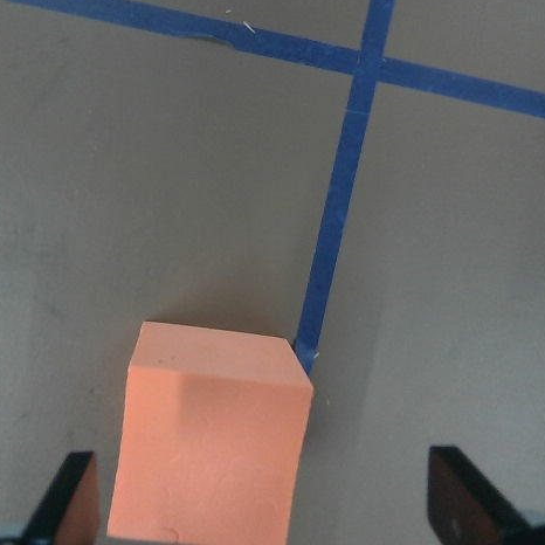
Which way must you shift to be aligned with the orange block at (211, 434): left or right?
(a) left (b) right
(a) left

